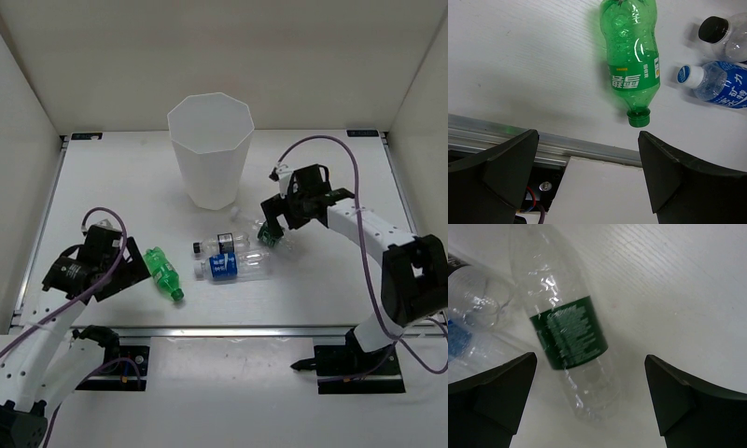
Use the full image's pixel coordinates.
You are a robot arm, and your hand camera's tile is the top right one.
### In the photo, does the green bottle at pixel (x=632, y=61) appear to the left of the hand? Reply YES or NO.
NO.

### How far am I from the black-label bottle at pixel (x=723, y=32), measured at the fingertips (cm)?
Around 21.8 cm.

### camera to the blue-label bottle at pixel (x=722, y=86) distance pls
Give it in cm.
Around 24.4 cm.

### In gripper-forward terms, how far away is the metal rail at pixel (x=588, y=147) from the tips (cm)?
Around 6.6 cm.

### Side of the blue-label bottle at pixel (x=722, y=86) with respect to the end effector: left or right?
Right.

